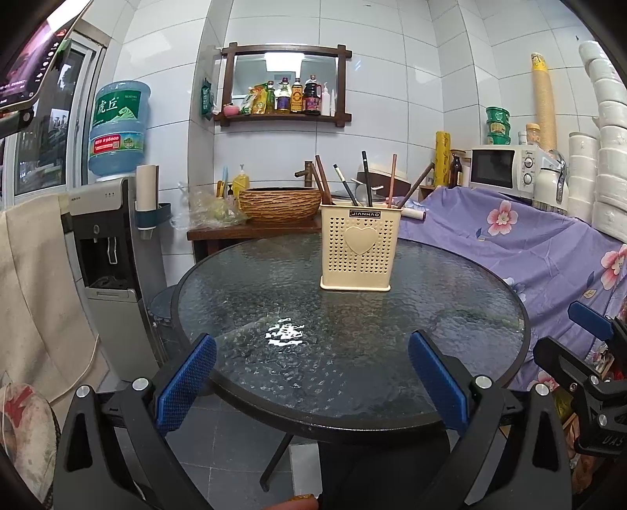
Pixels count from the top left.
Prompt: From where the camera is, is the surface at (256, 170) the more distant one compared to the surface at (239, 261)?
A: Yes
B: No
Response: A

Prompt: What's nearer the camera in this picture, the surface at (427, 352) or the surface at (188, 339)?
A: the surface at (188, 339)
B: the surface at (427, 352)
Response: B

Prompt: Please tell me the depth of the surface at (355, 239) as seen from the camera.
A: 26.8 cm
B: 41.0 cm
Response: B

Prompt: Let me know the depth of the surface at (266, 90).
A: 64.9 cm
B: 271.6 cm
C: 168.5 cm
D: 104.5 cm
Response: D

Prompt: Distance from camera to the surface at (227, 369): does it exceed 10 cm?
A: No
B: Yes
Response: B

